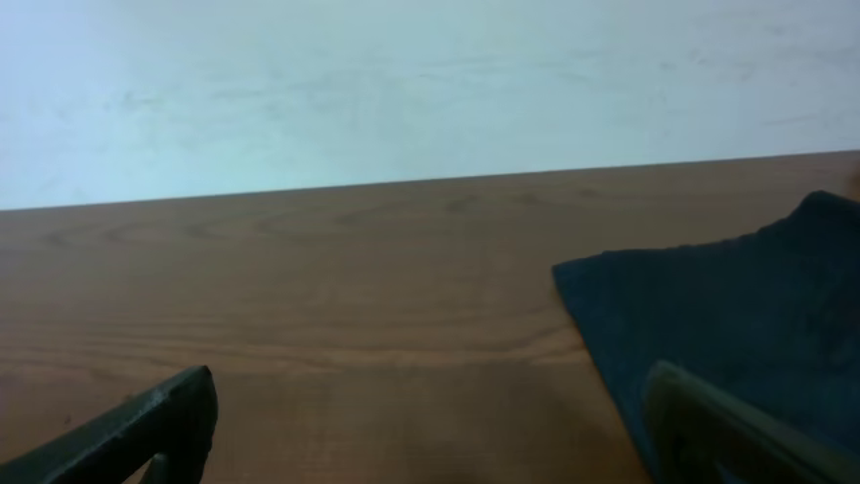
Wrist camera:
**How far should you strafe to line up with the blue cloth near (735, 308)?**
right: 23.1 centimetres

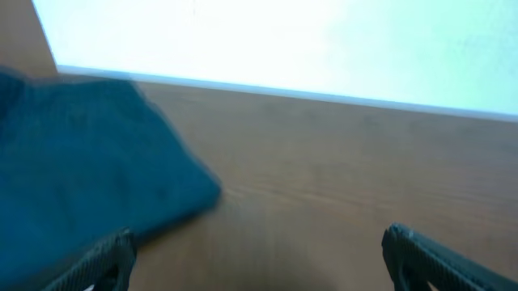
**How far should you strafe to line up with the blue cloth near (101, 174)?**
left: 14.5 centimetres

